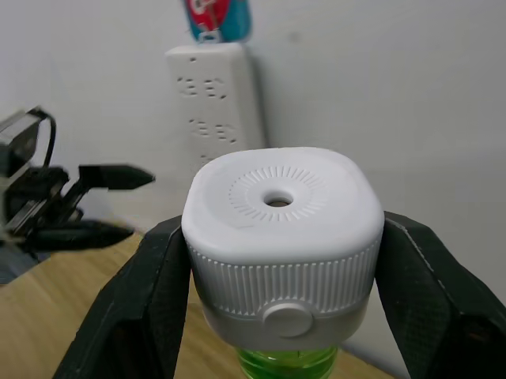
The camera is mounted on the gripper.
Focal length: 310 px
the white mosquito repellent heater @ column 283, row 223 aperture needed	0.047 m
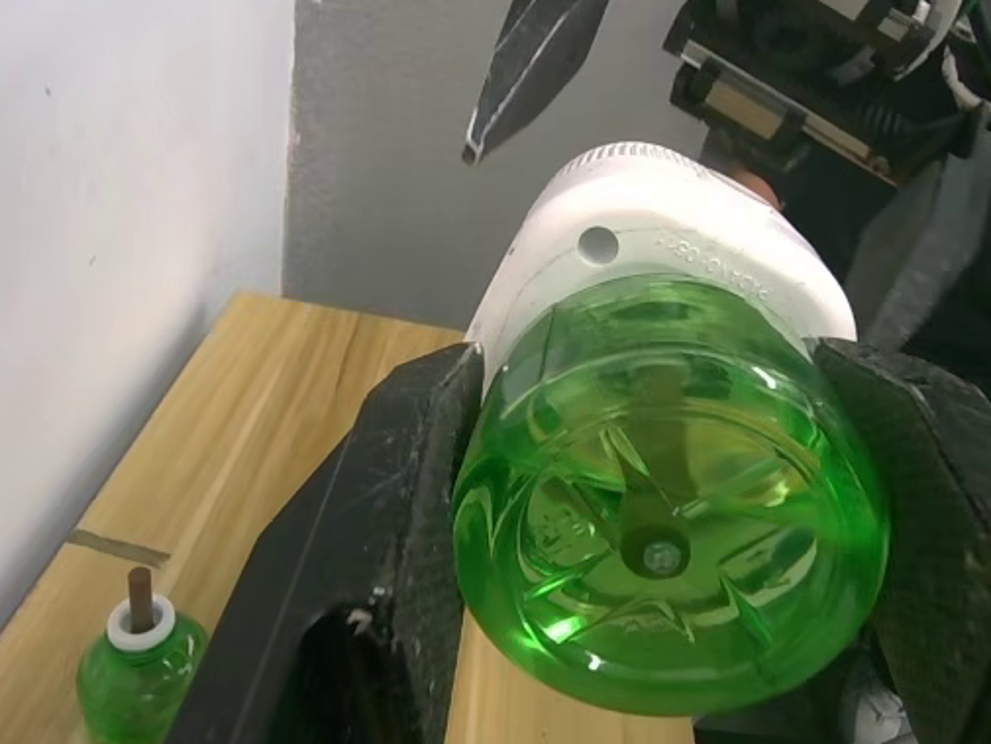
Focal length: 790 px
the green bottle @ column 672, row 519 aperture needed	0.043 m
